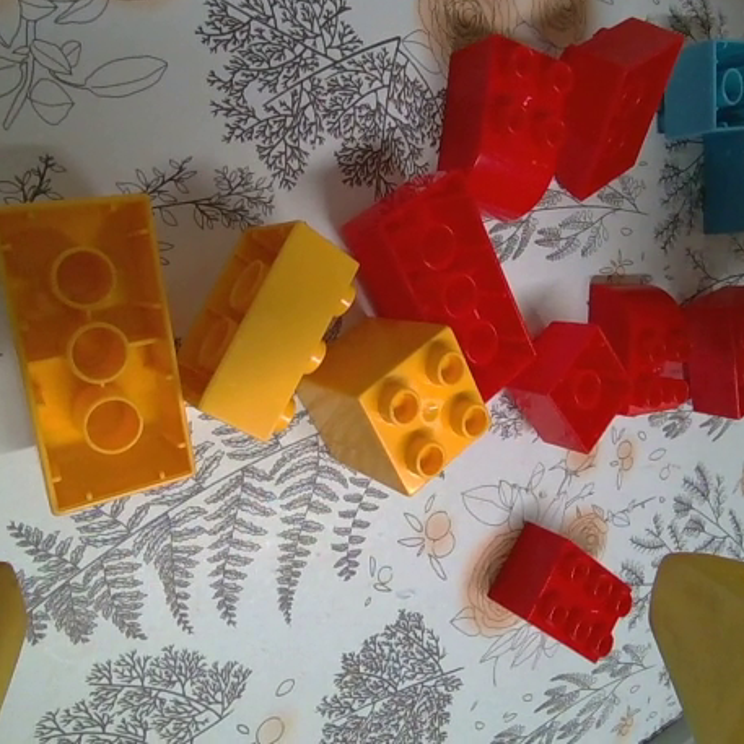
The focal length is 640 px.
**Question:** What's the depth to the big orange-yellow brick at (91, 352)? In centimeters, please. Roughly is fine.
**Answer:** Its depth is about 13 cm.

**Question:** Verify: TCP axis passes within 3.3 cm of the big orange-yellow brick at (91, 352). True or false?
**Answer:** false

